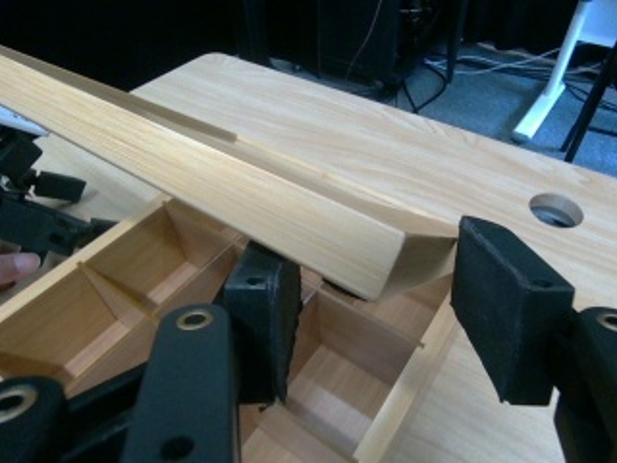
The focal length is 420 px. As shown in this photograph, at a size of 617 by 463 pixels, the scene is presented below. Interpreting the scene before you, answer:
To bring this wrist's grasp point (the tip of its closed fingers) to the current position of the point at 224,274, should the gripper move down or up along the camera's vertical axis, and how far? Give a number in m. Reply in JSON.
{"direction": "down", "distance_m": 0.023}

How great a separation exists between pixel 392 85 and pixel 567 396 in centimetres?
176.1

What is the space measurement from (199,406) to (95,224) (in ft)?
1.095

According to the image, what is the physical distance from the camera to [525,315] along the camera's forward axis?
0.069m

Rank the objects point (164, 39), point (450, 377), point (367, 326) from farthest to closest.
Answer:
1. point (164, 39)
2. point (450, 377)
3. point (367, 326)

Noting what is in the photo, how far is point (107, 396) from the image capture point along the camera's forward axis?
2.58 inches

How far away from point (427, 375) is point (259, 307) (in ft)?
0.529

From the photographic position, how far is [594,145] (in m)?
1.395

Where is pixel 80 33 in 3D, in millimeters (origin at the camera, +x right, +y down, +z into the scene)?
(-574, -499, 1091)

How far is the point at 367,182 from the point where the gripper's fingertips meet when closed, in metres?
0.331

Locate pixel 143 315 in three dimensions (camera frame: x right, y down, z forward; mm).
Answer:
(-100, 52, 264)

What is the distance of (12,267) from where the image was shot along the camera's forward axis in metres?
0.330

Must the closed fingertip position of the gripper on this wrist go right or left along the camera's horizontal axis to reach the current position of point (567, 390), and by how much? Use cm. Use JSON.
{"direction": "right", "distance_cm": 2.7}

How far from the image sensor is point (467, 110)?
160.0 centimetres

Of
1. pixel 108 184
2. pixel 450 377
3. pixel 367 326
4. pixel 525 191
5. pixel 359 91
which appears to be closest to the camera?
pixel 367 326

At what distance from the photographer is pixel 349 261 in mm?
76

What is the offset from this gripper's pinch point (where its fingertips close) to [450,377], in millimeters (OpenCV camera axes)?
(82, 95, 173)

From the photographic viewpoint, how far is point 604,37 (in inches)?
54.56

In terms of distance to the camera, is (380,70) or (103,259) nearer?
(103,259)

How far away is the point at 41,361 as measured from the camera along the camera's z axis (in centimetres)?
28.5

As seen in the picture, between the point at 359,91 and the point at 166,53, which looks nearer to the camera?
the point at 166,53

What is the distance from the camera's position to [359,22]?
149.0cm

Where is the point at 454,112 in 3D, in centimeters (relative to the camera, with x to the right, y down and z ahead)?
(57.0, -46.3, 159.8)

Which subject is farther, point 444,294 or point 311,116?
point 311,116

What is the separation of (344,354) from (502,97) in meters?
1.697

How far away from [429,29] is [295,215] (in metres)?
1.911

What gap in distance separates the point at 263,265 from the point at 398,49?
1.844 m
